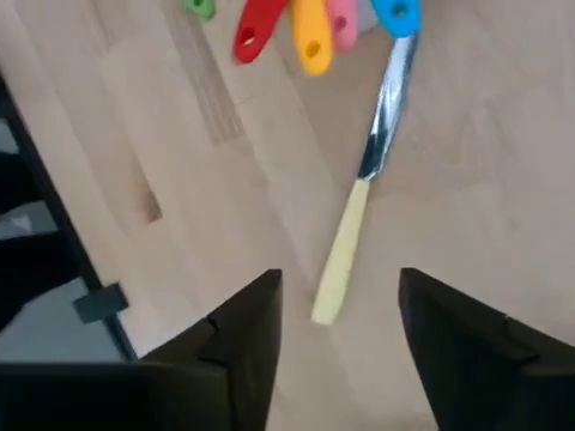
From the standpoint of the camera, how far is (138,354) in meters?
0.366

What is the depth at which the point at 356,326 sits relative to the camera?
28.5 centimetres

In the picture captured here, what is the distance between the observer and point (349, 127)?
0.832 ft

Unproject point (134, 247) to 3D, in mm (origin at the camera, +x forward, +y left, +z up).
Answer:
(337, 131, -27)

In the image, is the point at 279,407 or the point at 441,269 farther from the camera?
the point at 279,407

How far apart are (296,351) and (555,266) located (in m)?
0.193

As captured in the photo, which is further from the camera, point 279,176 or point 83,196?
point 83,196

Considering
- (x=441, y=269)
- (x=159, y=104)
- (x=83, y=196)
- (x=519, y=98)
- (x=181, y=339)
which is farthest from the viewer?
(x=83, y=196)

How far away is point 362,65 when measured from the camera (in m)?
0.242

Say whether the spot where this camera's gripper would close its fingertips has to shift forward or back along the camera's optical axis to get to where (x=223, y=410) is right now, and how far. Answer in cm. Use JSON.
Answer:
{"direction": "back", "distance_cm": 5.4}

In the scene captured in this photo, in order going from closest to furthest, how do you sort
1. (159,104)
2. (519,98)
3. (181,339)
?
1. (181,339)
2. (519,98)
3. (159,104)

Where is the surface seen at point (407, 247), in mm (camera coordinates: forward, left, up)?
(259, -82, -22)

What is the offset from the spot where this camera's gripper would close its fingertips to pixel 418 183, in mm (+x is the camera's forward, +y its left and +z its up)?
(139, -71, 39)

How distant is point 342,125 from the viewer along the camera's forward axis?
255 millimetres

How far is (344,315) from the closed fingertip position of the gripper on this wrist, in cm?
18.8

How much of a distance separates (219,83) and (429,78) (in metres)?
0.143

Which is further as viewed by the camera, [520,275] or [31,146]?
[31,146]

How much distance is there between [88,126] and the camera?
1.060 feet

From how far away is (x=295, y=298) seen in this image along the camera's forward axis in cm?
29.7

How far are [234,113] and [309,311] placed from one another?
0.520 feet

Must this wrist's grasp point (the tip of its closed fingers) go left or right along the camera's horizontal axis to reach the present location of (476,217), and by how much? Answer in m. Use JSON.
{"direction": "right", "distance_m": 0.106}

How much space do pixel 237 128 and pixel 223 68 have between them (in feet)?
0.139

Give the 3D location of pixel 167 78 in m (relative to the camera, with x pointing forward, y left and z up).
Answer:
(0.289, 0.089, 0.102)

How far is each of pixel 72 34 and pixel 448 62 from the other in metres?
0.283

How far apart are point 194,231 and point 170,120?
0.088 metres

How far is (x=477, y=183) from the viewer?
236mm

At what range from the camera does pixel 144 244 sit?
1.091 feet
